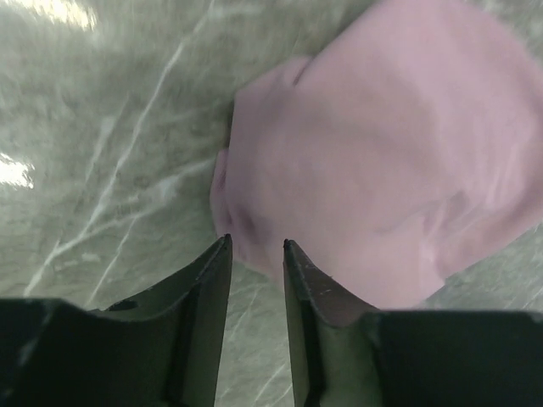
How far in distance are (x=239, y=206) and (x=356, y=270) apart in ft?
0.249

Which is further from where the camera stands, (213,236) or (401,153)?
(213,236)

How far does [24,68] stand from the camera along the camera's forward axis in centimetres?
14.0

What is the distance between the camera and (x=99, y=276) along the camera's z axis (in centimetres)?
18.8

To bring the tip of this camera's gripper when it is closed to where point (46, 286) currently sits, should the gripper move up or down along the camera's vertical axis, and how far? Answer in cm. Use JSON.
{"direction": "down", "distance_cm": 2.6}

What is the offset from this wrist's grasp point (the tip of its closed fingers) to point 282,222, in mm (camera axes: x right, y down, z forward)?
(13, -8, 33)

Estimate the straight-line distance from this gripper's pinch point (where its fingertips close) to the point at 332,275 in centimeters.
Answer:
5.9

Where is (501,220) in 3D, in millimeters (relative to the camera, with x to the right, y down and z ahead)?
(165, 11, 235)

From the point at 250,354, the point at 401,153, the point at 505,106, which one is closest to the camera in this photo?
the point at 401,153

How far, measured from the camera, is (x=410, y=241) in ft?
0.672

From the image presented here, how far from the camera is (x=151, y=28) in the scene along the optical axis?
6.11 inches

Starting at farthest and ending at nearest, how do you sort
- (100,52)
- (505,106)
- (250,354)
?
(250,354), (505,106), (100,52)

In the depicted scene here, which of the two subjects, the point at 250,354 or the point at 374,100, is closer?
the point at 374,100

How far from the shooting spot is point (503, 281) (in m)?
0.422

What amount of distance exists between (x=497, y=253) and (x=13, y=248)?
0.456 m

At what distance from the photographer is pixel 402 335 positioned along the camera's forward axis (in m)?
0.032

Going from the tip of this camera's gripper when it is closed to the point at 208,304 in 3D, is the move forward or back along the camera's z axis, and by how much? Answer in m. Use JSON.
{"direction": "back", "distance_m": 0.060}

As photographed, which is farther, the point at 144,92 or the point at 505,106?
the point at 505,106

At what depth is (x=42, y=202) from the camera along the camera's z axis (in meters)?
0.162

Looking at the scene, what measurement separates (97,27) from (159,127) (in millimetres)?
50

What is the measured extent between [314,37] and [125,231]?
15.5cm

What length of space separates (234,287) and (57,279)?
107 mm

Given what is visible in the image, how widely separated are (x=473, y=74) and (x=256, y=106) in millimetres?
124

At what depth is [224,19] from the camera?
168 millimetres

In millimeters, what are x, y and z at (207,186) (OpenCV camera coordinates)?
(-37, -12, 197)

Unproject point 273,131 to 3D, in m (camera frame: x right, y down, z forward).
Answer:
(0.002, -0.039, 0.173)

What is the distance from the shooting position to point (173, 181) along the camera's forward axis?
18.7 cm
